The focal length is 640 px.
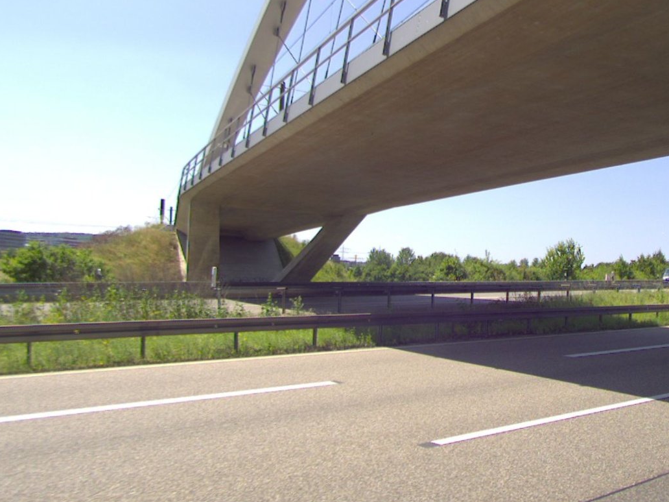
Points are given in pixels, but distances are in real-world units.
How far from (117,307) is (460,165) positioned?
13122 mm

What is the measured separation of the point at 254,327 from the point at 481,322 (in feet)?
28.5

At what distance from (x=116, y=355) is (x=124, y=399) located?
4650mm

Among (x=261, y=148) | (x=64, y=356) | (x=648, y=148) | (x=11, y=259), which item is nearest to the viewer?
(x=64, y=356)

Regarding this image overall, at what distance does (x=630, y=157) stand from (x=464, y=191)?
10751 millimetres

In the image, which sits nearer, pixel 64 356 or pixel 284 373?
pixel 284 373

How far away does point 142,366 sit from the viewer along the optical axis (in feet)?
40.0

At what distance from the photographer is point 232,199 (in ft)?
123

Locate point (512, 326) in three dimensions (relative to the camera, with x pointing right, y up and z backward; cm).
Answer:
(567, -231, -1990)

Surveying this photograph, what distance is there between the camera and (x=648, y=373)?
10116 mm

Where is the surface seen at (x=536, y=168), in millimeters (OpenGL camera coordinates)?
(7582, 2999, -23557)

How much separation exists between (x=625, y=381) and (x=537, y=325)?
1130 cm

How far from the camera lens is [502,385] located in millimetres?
9161

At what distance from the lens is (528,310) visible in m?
19.5

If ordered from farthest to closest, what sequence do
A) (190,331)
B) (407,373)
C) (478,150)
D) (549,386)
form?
(478,150), (190,331), (407,373), (549,386)

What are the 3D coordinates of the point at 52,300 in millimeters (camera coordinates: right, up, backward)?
(-6269, -1105, -15509)

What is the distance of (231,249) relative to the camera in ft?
187

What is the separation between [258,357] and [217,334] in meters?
2.13

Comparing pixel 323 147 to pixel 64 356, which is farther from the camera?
pixel 323 147

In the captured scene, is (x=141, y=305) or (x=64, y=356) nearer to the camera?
(x=64, y=356)

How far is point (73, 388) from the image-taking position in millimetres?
9800

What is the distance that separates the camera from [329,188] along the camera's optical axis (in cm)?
3216

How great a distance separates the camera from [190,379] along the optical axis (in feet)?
33.9
